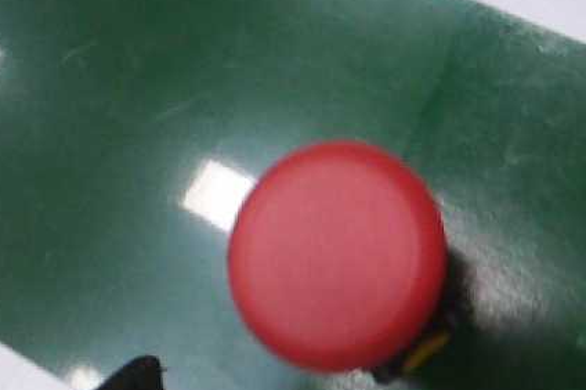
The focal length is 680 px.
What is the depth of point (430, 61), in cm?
19.8
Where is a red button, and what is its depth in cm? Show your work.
Position in the image: (337, 244)
Opposite edges: (275, 352), (401, 163)
Apparent size = √((401 − 275)² + (352 − 163)²) = 227 px
True size ≈ 4.0 cm
Distance from the camera = focal length × true size / apparent size = 680 × 4.0 / 227 = 12.0 cm
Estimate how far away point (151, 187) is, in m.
0.202
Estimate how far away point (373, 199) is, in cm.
12.0
